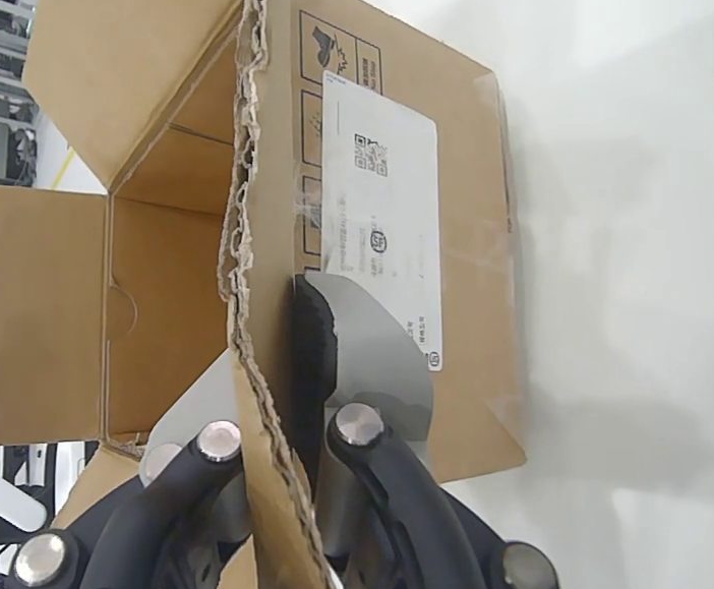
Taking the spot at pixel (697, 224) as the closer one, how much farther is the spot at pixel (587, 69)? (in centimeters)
4.1cm
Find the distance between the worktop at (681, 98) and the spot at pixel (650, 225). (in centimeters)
6.3cm
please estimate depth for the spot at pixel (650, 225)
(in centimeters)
26.1cm
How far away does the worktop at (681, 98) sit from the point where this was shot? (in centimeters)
25.3cm
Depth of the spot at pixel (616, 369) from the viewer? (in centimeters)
26.7cm
